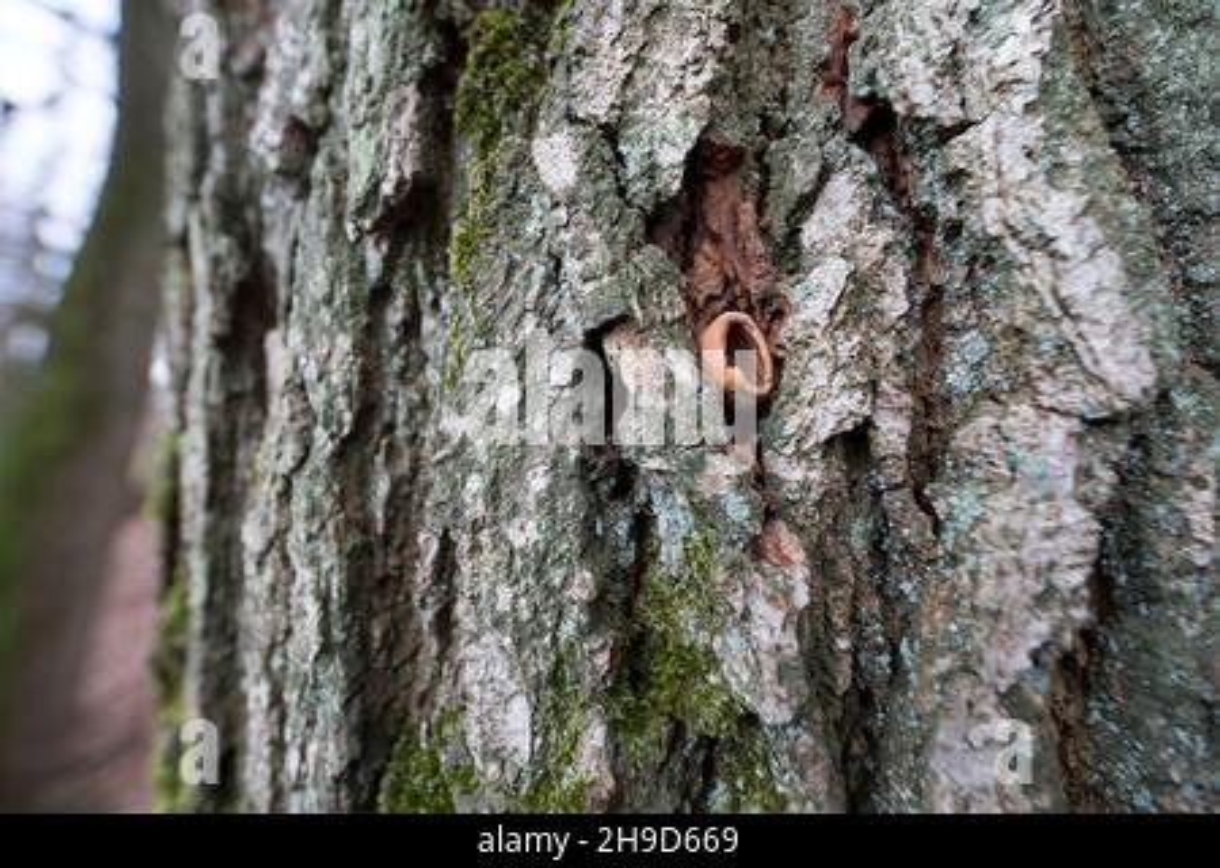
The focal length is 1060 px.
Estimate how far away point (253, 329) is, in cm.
28.3
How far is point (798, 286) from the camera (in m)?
0.199
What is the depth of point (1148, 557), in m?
0.179
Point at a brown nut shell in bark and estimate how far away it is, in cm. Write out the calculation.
Location: (733, 343)
Endpoints: (714, 321), (763, 397)
Size in the image = sqrt((763 - 714)**2 + (397 - 321)**2) = 90 px
Physical size ~ 1.7 cm
Distance = focal length * physical size / size in the image = 1060 * 1.7 / 90 = 20.0 cm
